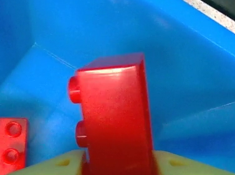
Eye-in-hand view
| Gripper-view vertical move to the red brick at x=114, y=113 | Up. |
